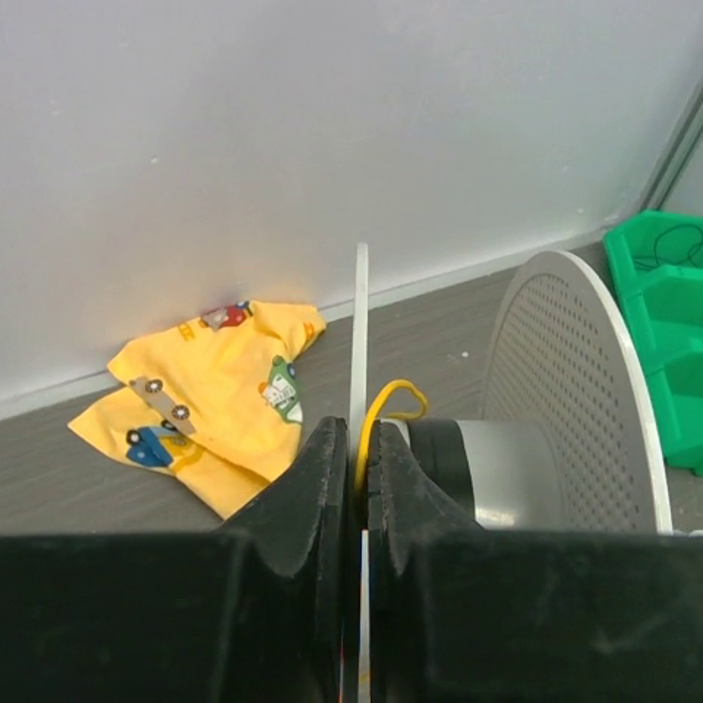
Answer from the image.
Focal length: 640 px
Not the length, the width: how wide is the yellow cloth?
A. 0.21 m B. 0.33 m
A. 0.21 m
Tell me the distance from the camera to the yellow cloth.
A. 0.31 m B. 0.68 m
B. 0.68 m
